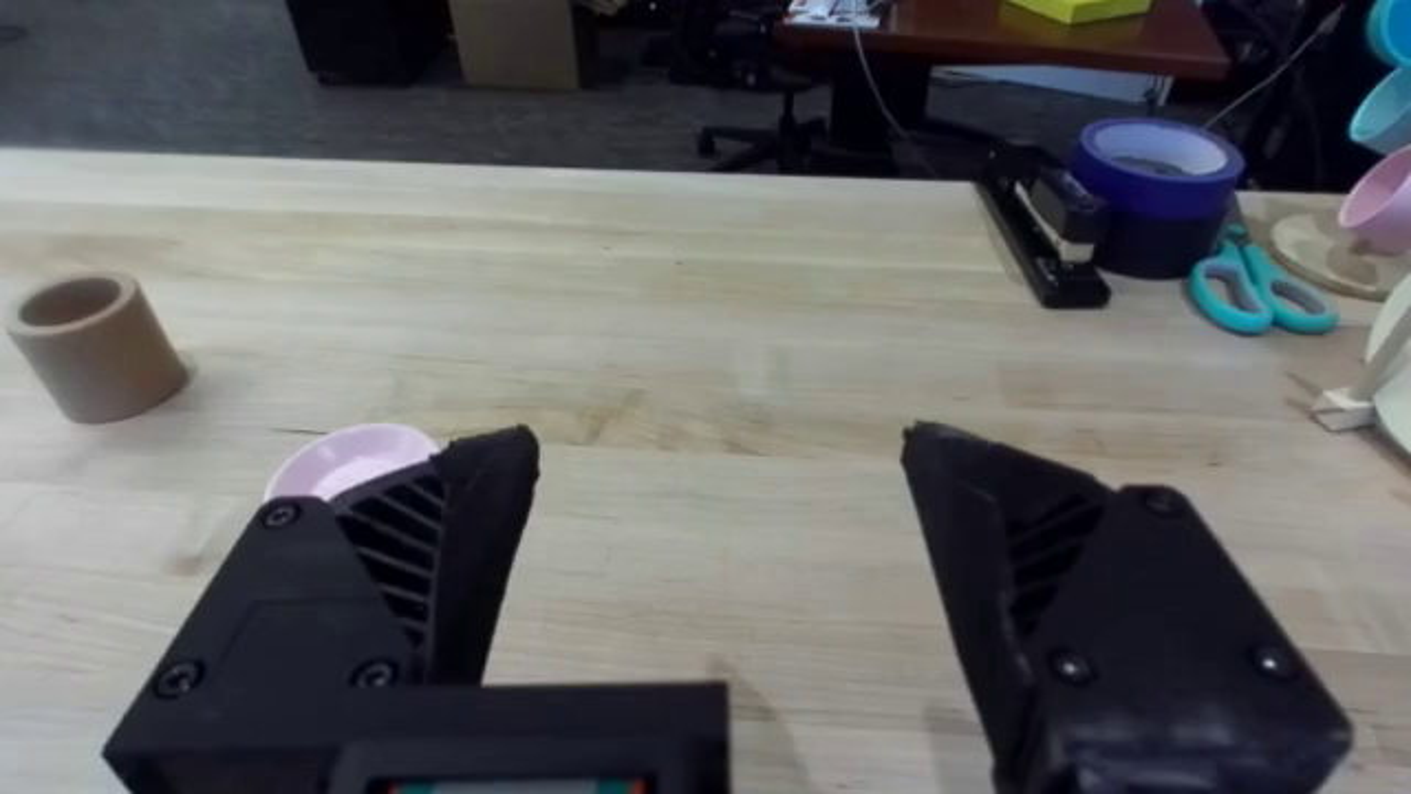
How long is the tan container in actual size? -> The maximum extent of the tan container is roughly 8.0 cm.
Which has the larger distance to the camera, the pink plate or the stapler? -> Of the pink plate and the stapler, the one farther from the camera is the stapler.
